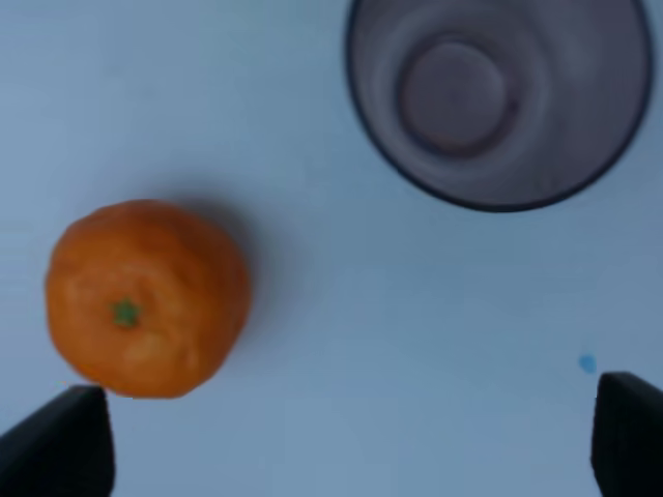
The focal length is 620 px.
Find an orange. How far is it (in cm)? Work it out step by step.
Pixel: (146, 298)
Opposite edges: (53, 253), (233, 342)
Apparent size = √((233 − 53)² + (342 − 253)²) = 201 px
Real size ≈ 6.9 cm
Distance from the camera = focal length × real size / apparent size = 620 × 6.9 / 201 = 21.3 cm
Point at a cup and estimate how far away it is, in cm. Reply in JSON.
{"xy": [502, 98], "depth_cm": 23.9}
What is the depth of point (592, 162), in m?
0.241
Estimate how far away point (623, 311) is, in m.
0.250
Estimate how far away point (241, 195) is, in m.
0.251
